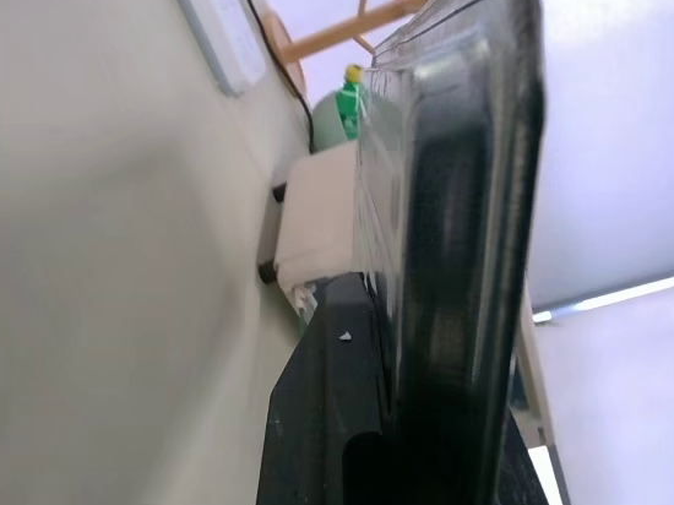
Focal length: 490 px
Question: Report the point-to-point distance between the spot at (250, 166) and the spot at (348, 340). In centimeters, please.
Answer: 36.5 cm.

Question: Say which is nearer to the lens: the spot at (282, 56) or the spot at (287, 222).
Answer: The spot at (287, 222).

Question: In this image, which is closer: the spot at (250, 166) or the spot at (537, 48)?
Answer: The spot at (537, 48).

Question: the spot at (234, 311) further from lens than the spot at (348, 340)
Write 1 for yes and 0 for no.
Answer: 1

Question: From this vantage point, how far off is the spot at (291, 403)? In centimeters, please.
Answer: 6.3 cm.

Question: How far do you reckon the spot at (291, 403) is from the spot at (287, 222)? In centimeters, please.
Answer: 33.9 cm.

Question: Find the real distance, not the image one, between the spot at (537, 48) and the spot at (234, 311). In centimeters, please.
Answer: 27.8 cm.

